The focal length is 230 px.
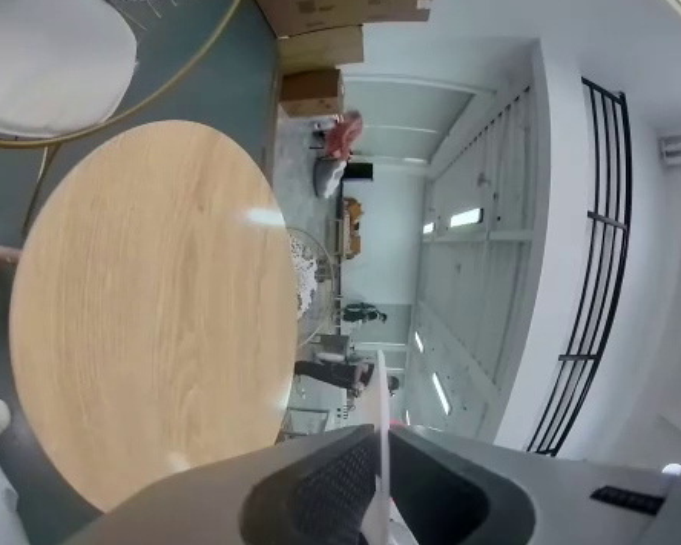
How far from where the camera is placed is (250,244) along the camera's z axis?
0.421 m

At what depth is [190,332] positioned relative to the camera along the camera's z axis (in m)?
0.265

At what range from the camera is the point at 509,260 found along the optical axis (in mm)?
2359

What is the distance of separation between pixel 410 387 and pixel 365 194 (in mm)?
5260

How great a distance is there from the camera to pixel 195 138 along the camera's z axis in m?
0.268

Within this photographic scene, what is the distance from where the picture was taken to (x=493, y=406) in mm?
2136

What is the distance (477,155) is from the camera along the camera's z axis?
11.210 feet

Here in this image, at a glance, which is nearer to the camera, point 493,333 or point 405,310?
point 493,333

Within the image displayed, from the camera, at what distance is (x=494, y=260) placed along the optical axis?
2.713 m

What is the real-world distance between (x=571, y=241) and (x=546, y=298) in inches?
21.88

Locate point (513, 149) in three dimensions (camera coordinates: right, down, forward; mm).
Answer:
(2082, -1663, 2339)

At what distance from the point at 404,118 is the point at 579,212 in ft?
11.409

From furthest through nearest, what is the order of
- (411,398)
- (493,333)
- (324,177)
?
1. (411,398)
2. (324,177)
3. (493,333)

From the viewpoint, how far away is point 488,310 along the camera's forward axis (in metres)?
2.744

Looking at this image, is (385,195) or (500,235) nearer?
(500,235)

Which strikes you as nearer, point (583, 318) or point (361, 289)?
point (583, 318)

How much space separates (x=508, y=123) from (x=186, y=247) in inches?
147.73

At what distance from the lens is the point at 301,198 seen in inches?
144.83

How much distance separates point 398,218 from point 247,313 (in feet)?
19.178

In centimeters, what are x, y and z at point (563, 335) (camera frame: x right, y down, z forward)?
(205.2, 51.3, 149.2)

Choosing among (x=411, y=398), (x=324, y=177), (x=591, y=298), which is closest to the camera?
(x=591, y=298)

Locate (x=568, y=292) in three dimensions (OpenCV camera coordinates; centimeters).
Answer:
(199.0, 9.6, 145.8)

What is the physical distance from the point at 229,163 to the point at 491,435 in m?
3.041
